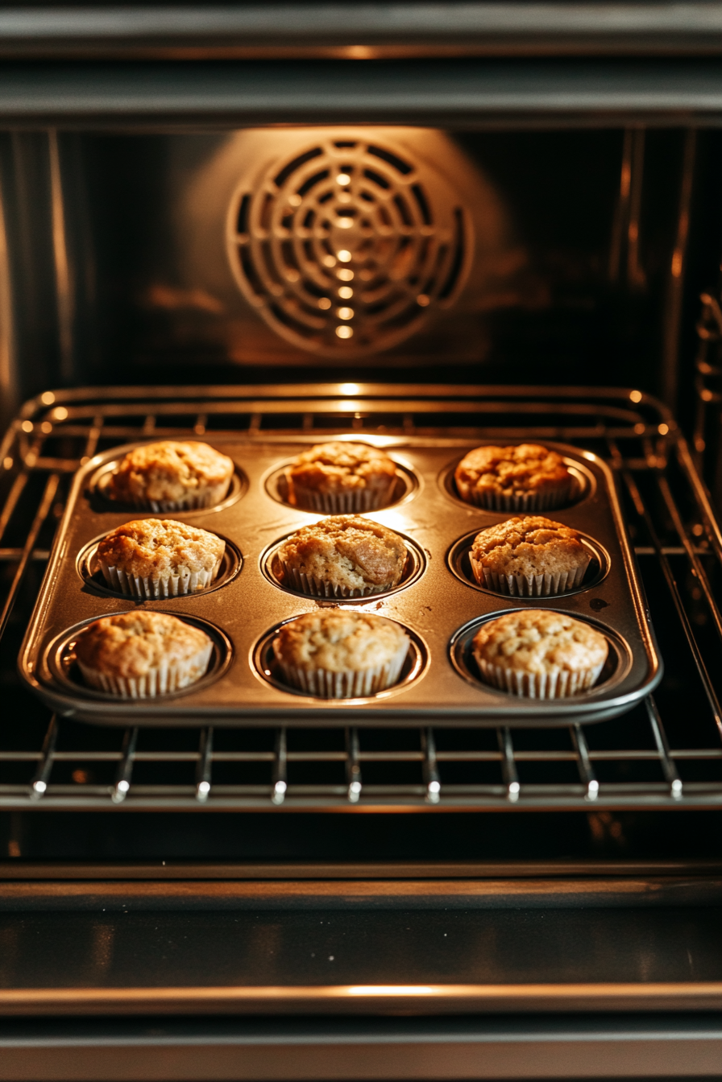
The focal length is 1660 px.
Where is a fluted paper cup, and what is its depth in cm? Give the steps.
Pixel: (344, 679)
Edge pixels: (284, 682), (400, 673)
Span in pixels = sqrt((400 - 284)^2 + (682 - 673)^2) = 116 px
Actual span ≈ 5.7 cm
Depth = focal length * actual span / span in pixels = 1660 * 5.7 / 116 = 81.6 cm
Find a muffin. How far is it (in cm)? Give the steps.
Pixel: (142, 654)
Edge pixels: (76, 656), (211, 653)
Span in pixels = sqrt((211 - 76)^2 + (656 - 653)^2) = 135 px
Actual span ≈ 6.6 cm
Depth = focal length * actual span / span in pixels = 1660 * 6.6 / 135 = 81.2 cm
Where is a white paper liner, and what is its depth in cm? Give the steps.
Pixel: (151, 679)
Edge pixels: (89, 686), (207, 667)
Span in pixels = sqrt((207 - 89)^2 + (686 - 667)^2) = 120 px
Actual span ≈ 5.8 cm
Depth = focal length * actual span / span in pixels = 1660 * 5.8 / 120 = 80.2 cm
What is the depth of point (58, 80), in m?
0.723
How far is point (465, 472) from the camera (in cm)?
96.2
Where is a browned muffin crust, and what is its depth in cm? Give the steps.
Pixel: (339, 641)
Edge pixels: (274, 643), (407, 638)
Span in pixels = sqrt((407 - 274)^2 + (643 - 638)^2) = 133 px
Actual span ≈ 6.5 cm
Depth = focal length * actual span / span in pixels = 1660 * 6.5 / 133 = 81.1 cm
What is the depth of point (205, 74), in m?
0.727
